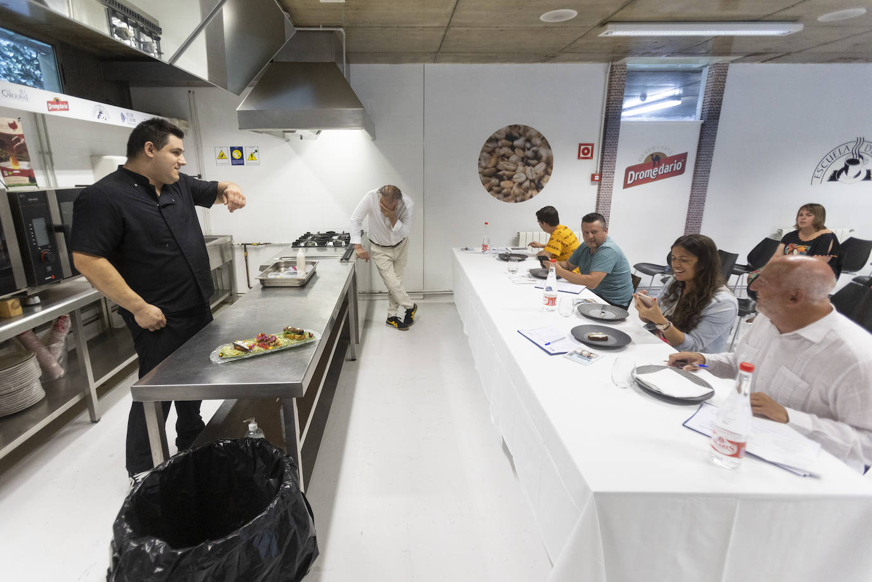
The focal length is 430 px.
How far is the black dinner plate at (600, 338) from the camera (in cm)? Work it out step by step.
Edges: (570, 330), (630, 342)
True span ≈ 30.2 cm
Span in pixels = sqrt((630 - 570)^2 + (342 - 330)^2) = 61 px
Depth = focal length * true span / span in pixels = 430 * 30.2 / 61 = 212.9 cm
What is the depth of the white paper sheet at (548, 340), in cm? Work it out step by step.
Edges: (518, 330), (578, 346)
True span ≈ 31.7 cm
Span in pixels = sqrt((578 - 518)^2 + (346 - 330)^2) = 62 px
Depth = focal length * true span / span in pixels = 430 * 31.7 / 62 = 219.9 cm
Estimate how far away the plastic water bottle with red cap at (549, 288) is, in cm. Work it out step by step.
Edges: (551, 259), (549, 311)
True span ≈ 31.9 cm
Span in pixels = sqrt((551 - 549)^2 + (311 - 259)^2) = 52 px
Depth = focal length * true span / span in pixels = 430 * 31.9 / 52 = 263.8 cm
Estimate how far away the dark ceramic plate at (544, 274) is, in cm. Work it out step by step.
Edges: (529, 273), (560, 276)
True span ≈ 24.6 cm
Span in pixels = sqrt((560 - 529)^2 + (276 - 273)^2) = 31 px
Depth = focal length * true span / span in pixels = 430 * 24.6 / 31 = 341.2 cm
